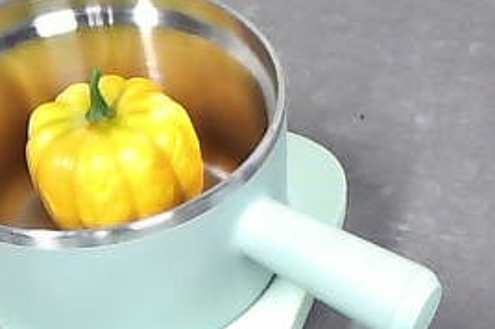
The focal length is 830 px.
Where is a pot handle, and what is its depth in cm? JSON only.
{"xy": [388, 292], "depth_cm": 30.8}
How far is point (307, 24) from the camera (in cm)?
61.1
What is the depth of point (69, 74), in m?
0.405
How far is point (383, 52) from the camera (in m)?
0.594
